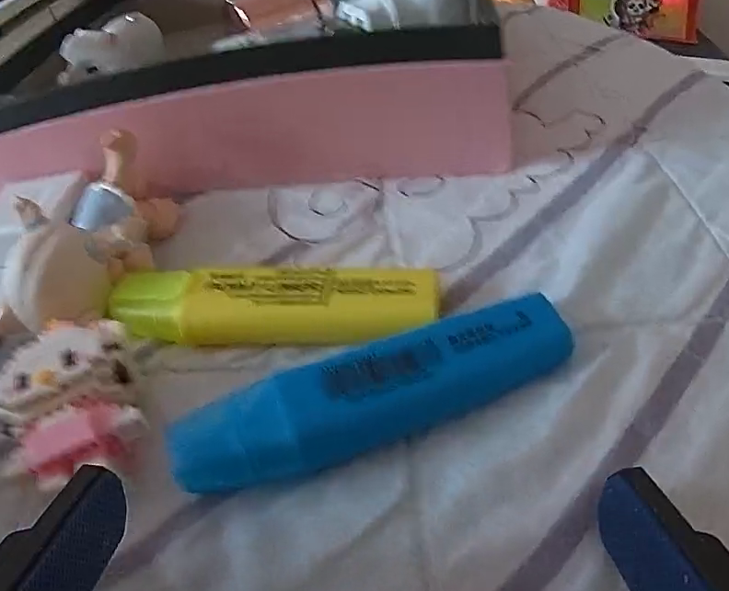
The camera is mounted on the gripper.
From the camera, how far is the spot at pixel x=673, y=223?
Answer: That's 17.2 cm.
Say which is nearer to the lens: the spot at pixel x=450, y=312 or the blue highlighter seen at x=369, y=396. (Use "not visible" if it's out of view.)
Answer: Should be the blue highlighter seen at x=369, y=396.
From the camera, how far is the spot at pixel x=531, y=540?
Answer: The spot at pixel x=531, y=540 sits about 11.0 cm away.
